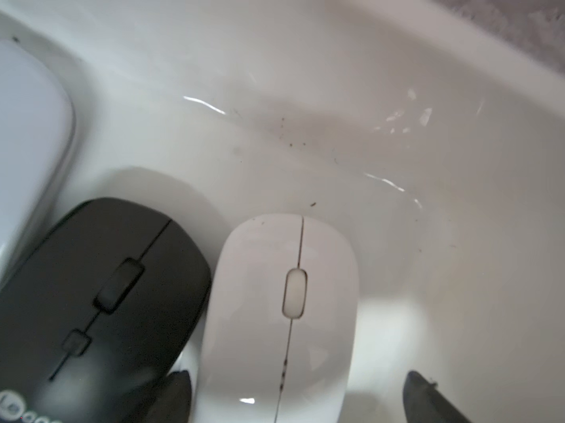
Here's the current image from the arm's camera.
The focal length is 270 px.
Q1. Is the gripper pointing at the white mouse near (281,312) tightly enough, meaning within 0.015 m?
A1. no

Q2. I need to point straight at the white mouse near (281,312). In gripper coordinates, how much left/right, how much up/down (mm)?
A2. 6 mm left, 26 mm up

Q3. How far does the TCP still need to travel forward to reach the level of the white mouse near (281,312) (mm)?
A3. 6 mm

